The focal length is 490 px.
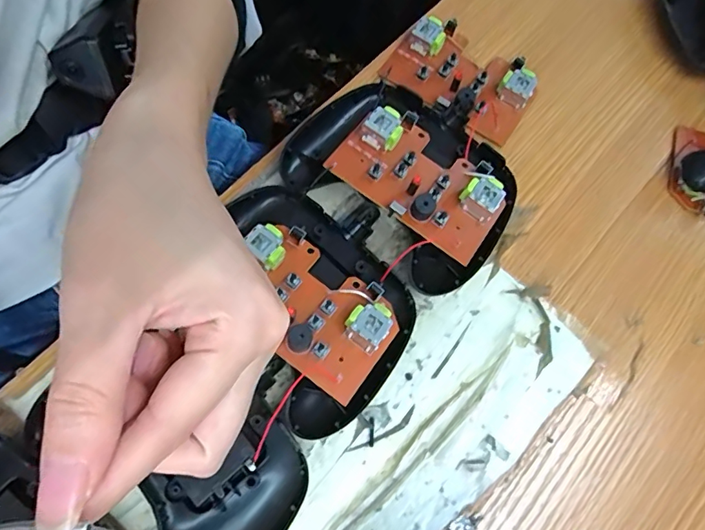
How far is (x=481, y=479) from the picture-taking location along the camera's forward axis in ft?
0.798

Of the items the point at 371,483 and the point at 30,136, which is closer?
the point at 371,483

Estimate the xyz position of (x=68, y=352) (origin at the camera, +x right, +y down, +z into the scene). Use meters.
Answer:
(-0.074, 0.023, 0.128)

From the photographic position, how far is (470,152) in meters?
0.280

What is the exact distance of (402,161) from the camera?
10.39 inches

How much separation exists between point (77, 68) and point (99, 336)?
0.189 m

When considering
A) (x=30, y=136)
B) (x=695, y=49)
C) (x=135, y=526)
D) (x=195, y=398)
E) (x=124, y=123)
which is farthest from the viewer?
(x=695, y=49)

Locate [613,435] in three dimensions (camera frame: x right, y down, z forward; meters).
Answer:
(0.134, 0.088, 0.253)

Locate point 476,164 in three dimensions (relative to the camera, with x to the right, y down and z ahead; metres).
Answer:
(0.070, -0.057, 0.277)

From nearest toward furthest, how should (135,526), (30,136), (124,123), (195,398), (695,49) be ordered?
(195,398), (124,123), (135,526), (30,136), (695,49)

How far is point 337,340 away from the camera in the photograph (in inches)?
9.45

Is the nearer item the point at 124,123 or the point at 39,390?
the point at 124,123

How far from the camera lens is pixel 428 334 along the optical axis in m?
0.264

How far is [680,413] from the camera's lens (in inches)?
10.23

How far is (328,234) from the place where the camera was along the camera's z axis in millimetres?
266

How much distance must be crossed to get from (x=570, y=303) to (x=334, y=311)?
0.439 feet

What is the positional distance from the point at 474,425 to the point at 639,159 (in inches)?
7.69

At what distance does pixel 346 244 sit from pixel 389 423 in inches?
3.79

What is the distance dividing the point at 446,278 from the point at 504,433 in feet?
0.276

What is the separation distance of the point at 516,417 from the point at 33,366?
0.818 feet

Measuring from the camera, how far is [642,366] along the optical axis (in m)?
0.265

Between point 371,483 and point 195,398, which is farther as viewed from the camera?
point 371,483

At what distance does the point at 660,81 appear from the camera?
32.5cm
